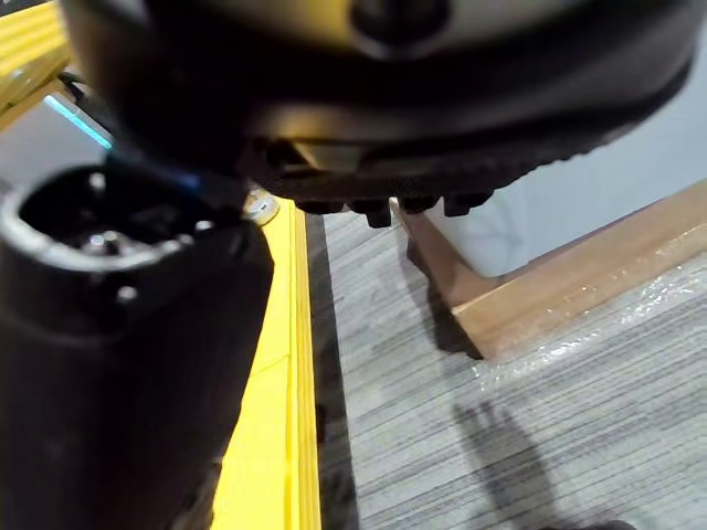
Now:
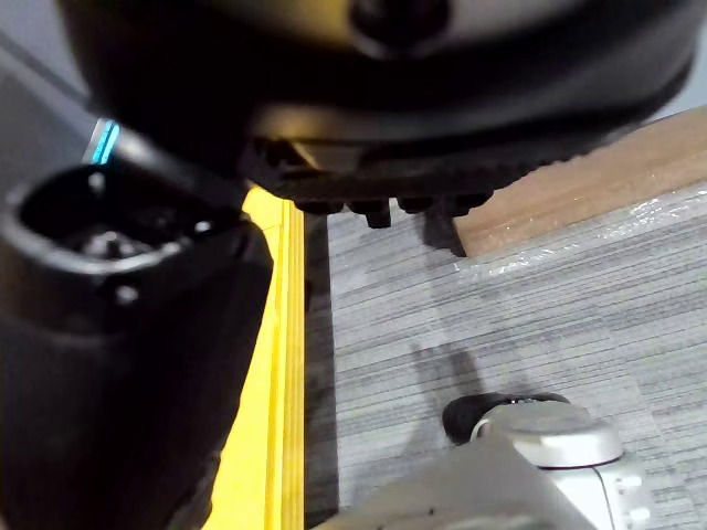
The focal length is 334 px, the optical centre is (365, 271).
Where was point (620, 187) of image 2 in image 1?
[620, 273]
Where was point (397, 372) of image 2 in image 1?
[430, 512]
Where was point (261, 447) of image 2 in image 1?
out of view
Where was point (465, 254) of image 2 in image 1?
[482, 356]
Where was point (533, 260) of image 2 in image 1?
[554, 355]
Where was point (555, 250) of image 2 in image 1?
[574, 341]
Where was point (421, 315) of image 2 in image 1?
[447, 434]
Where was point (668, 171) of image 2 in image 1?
[664, 251]
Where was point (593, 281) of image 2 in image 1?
[625, 373]
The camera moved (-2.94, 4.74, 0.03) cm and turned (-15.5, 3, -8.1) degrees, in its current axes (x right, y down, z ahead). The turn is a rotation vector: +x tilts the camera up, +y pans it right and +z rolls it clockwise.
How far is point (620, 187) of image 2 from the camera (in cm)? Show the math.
In image 1: (620, 273)
Lens distortion: small
With the camera's turn undone = (620, 273) rotated by (15.5, -3, 8.1) degrees = (602, 217)
Disparity in y = 217 - 187 = 30 px
Pixels from centre = 217 - 271 = -54 px
Depth = (focal length * move down - pixels from centre * move ahead) / disparity = (334 * 4.74 - (-54) * 0.03) / 30 = (1583.16 - (-1.62)) / 30 = 1584.78 / 30 = 52.8 cm
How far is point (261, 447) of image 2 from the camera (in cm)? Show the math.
In image 1: out of view, so can't triangulate
Estimated depth ~ 42.3 cm
